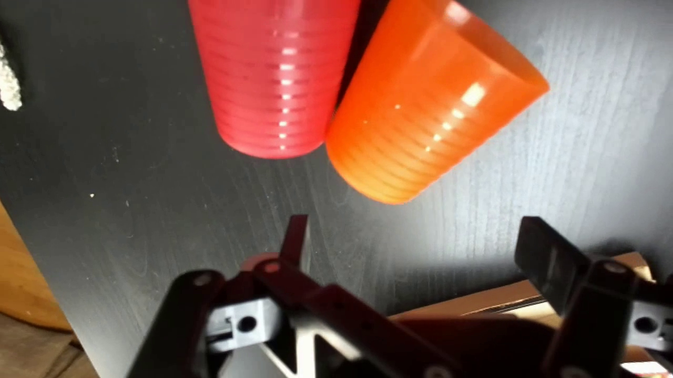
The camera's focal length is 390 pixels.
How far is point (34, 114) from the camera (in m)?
0.262
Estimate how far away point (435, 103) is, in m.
0.146
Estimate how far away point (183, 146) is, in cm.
25.6
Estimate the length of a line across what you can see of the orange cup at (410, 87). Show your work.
True span ≈ 6.4 cm
Opposite edges: (371, 40), (466, 156)
Apparent span = √((466 − 371)² + (156 − 40)²) = 150 px
